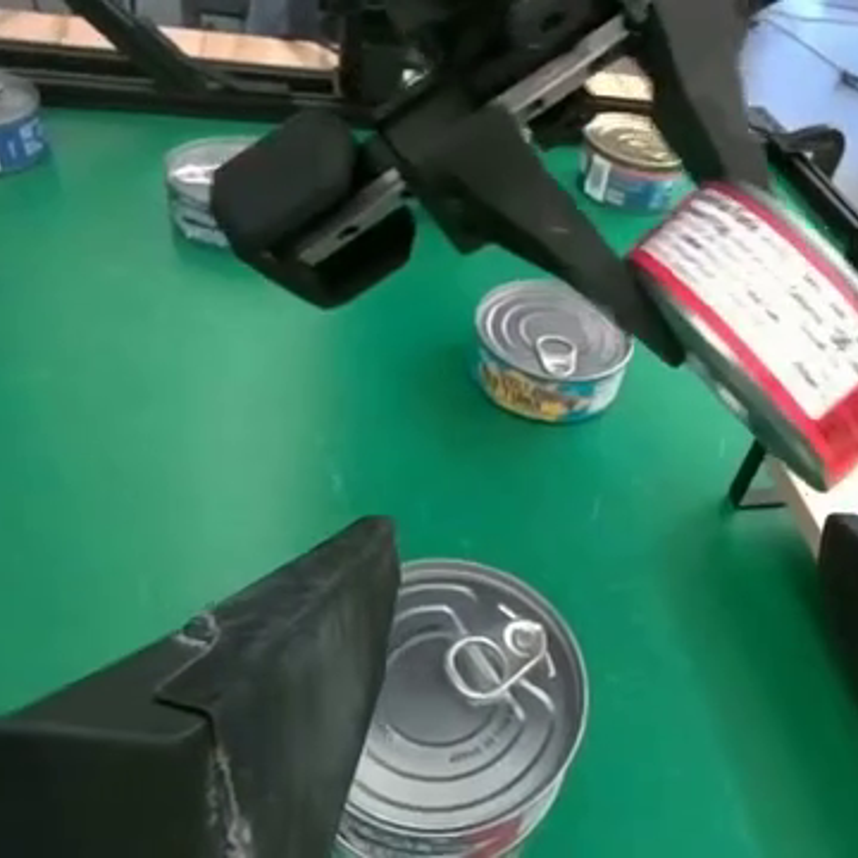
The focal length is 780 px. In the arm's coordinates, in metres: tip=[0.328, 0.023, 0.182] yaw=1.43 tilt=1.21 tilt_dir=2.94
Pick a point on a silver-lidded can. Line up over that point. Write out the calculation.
Silver-lidded can: pixel (475, 692)
Going straight down, the gripper lands: below the image
Gap right in the image ≈ -0.011 m
Gap up in the image ≈ 0.049 m
Image right, in the arm's axes = (cos(yaw), sin(yaw)) = (cos(1.43), sin(1.43)) = (0.140, 0.990)
Image up, in the arm's axes = (-sin(yaw), cos(yaw)) = (-0.990, 0.140)
Move = gap right × image right + gap up × image up = -0.011 × (0.140, 0.990) + 0.049 × (-0.990, 0.140) = (-0.050, -0.004) m
Goal = tip + move = (0.328, 0.023) + (-0.050, -0.004) = (0.278, 0.019) m
Distance to move = √((-0.050)² + (-0.004)²) = 0.050 m
Already lined up (within 0.02 m)? 0.050 ≥ 0.02, so no
